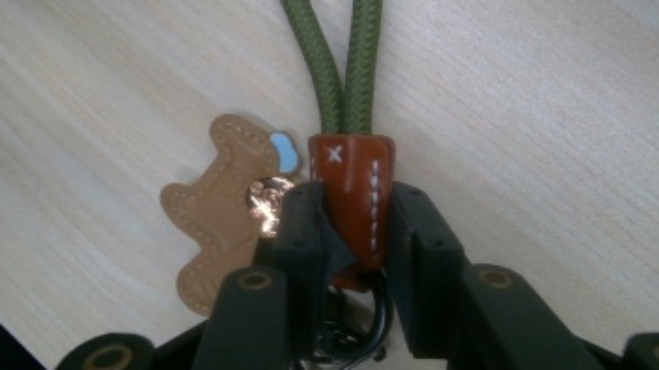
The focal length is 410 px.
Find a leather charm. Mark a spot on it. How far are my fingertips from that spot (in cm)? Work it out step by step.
Where the fingertips would meet: pixel (346, 218), depth ≈ 11.2 cm
Leather charm: pixel (351, 159), depth ≈ 8.6 cm
Ahead = object depth - fingertip depth = 8.6 - 11.2 = -2.6 cm
Right of the fingertips ≈ -0.1 cm
Down from the fingertips ≈ -1.4 cm
Distance = √(ahead² + right² + down²) = √((-2.6)² + (-0.1)² + (-1.4)²) = 3.0 cm
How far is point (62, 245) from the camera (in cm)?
12.8
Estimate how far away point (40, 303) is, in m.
0.13
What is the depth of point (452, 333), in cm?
7.4
